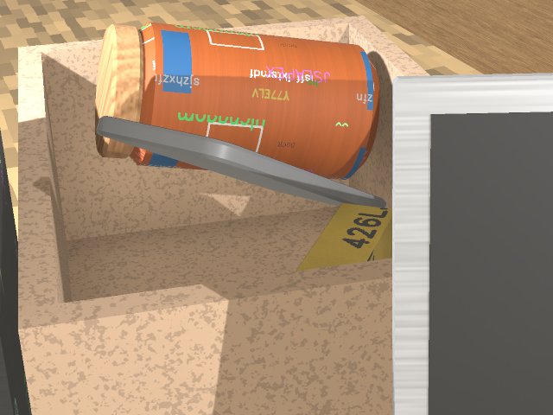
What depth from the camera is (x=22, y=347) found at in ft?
1.053

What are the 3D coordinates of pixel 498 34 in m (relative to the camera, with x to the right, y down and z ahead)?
(0.740, -0.578, 3.492)

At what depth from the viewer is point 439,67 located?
0.901 m

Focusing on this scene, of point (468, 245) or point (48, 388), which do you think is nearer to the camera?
point (468, 245)

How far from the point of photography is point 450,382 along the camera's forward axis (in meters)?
0.280

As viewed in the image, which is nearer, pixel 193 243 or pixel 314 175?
pixel 314 175

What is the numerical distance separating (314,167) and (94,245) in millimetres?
155

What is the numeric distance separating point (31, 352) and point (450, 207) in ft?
0.456

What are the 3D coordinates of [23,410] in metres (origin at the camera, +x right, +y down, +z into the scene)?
(-0.093, 0.075, 0.386)

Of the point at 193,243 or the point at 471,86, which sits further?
the point at 193,243

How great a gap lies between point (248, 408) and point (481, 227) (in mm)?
118

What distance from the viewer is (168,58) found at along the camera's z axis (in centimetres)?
50.2

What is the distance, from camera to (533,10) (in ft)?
12.248

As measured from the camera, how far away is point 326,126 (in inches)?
20.64

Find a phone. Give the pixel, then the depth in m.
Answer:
[233, 162], 0.402 m

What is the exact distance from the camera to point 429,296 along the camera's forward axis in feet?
0.901

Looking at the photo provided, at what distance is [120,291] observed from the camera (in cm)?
56.8
